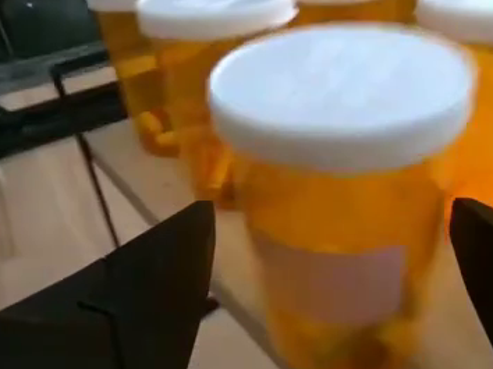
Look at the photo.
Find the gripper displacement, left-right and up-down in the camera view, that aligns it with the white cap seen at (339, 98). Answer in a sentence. Translate 0.4cm to the left and 3.7cm up.
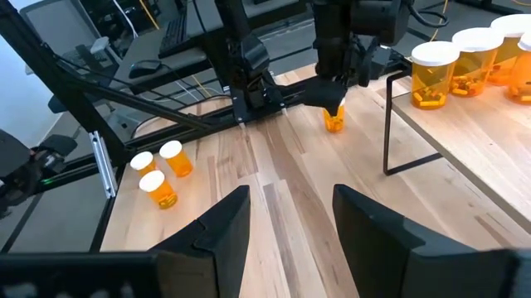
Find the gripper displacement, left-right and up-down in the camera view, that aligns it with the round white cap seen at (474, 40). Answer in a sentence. Translate 20.6cm to the right and 6.5cm up.
